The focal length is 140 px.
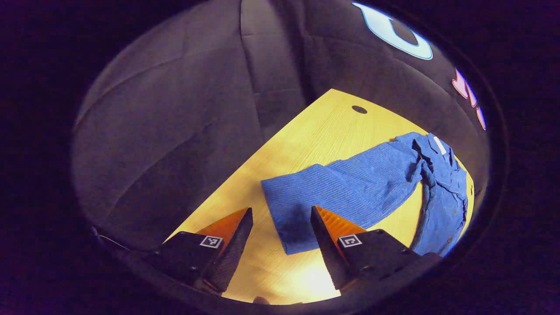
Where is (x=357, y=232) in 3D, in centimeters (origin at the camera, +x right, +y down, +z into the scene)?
(5.9, 6.2, 8.1)

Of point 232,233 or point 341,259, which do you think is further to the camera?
point 232,233

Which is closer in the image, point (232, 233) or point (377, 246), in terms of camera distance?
point (377, 246)

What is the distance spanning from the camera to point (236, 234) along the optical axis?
0.09 metres

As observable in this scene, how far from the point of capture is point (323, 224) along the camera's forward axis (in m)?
0.10

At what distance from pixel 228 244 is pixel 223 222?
3.6cm

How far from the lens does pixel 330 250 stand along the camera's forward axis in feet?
0.25

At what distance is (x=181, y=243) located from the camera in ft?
0.19

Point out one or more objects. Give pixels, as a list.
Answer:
- yellow wooden table [306,135]
- spread sleeve [345,192]
- blue garment [442,192]

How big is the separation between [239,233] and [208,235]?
0.085 ft

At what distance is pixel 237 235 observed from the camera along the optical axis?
93mm

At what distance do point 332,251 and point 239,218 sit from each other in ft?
0.28

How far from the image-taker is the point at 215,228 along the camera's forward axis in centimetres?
9.3

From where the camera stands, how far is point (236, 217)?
0.12 metres

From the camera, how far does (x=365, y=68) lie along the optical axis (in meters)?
0.30

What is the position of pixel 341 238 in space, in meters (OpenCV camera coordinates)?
(0.040, 0.058, 0.072)
